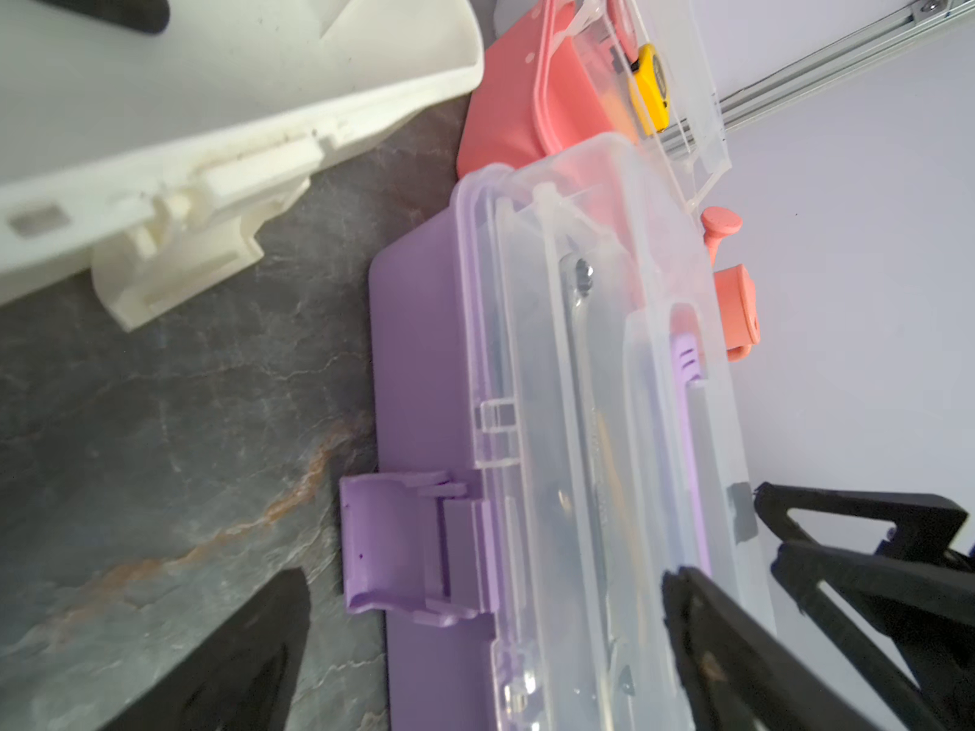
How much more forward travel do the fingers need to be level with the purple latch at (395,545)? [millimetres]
48mm along the approach axis.
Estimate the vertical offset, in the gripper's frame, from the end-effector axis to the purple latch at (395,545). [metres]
Shift 0.042m down.
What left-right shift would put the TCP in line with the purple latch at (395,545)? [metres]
Approximately 0.031m left.
